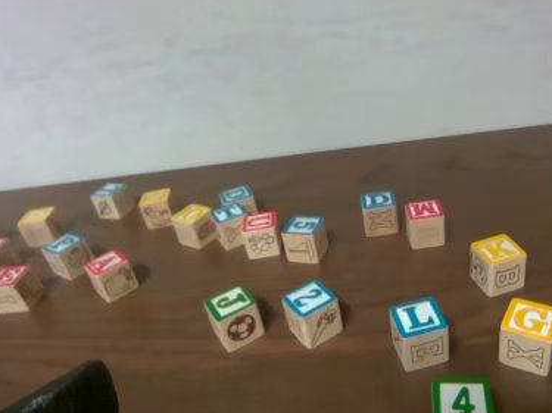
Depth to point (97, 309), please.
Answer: The camera is 424 mm from point (97, 309).
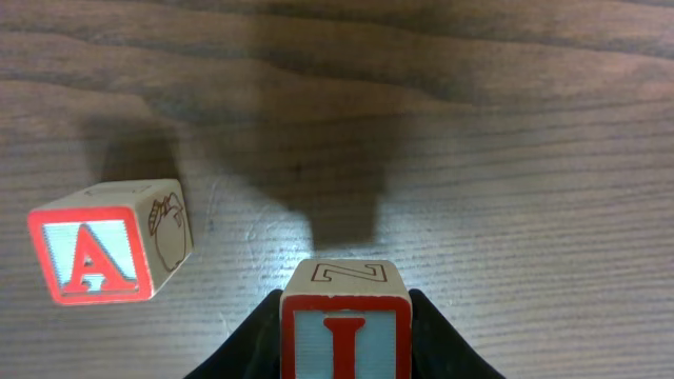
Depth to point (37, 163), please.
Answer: The camera is 116 mm from point (37, 163).
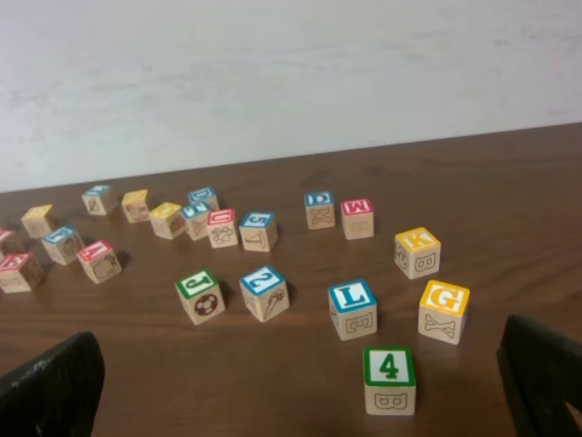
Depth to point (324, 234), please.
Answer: The camera is 429 mm from point (324, 234).
